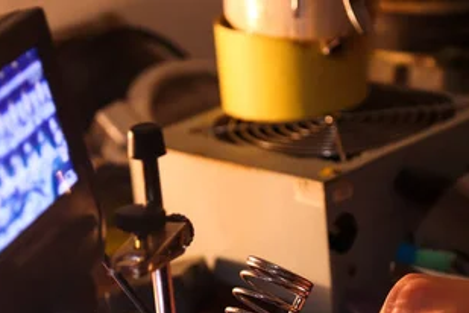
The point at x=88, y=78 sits 1.303 m from the camera.
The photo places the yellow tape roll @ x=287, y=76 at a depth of 1.078 m.
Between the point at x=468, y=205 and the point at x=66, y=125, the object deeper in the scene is the point at x=468, y=205.
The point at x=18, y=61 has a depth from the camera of 0.810 m.
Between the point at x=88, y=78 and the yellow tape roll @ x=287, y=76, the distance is 0.267 m.
